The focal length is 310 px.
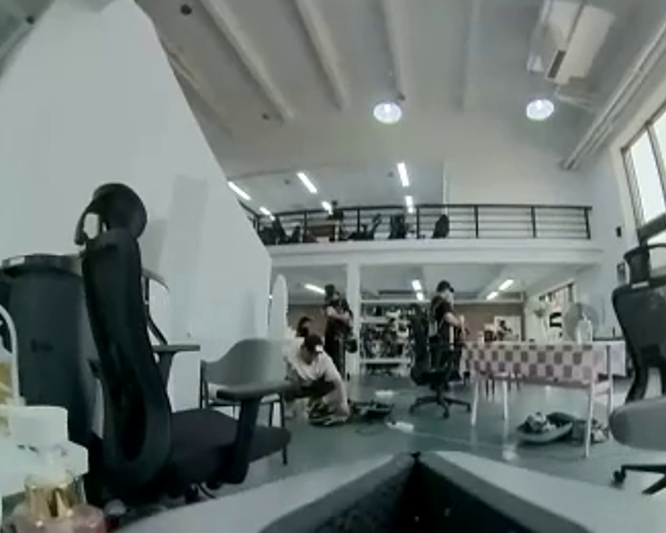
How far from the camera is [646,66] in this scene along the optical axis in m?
2.567

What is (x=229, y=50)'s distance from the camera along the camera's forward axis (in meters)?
5.243

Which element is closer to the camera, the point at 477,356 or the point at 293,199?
the point at 477,356

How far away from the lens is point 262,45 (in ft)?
17.413

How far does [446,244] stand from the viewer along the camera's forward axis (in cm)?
564.9

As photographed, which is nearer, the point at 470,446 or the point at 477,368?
the point at 470,446

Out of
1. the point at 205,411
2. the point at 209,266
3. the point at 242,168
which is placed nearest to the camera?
the point at 205,411

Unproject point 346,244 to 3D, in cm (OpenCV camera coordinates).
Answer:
(26.1, -45.8, 629.7)

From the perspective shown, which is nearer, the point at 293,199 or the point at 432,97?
the point at 432,97

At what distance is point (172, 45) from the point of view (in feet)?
16.532

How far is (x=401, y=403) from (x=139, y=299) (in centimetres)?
304.3

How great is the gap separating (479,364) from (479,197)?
15.313 ft

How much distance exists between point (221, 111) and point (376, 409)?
706.9 cm

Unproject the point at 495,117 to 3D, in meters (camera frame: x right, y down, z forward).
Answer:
(3.390, -3.389, 5.841)

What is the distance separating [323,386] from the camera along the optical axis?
2806mm

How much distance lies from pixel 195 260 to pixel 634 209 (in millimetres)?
6487

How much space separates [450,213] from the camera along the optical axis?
5.945 metres

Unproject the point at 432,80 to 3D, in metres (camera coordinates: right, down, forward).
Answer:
(1.804, -3.768, 5.497)

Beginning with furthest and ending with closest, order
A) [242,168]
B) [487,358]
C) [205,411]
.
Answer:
1. [242,168]
2. [487,358]
3. [205,411]

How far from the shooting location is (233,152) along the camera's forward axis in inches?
288.83

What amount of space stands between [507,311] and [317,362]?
220.00 inches

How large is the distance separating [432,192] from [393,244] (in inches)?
76.03

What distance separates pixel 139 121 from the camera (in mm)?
2378
